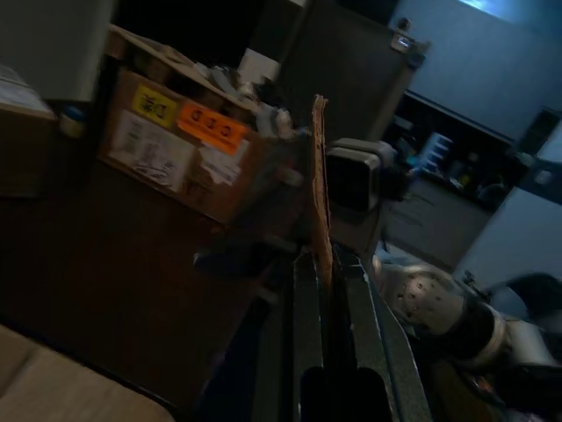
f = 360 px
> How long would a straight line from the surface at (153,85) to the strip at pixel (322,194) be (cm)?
about 63.8 centimeters
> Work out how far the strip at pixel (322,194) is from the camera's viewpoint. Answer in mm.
about 102 millimeters
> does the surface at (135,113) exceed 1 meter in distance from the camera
nope
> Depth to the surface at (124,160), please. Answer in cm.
about 68.2 centimeters
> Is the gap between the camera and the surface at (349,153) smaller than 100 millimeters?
nope
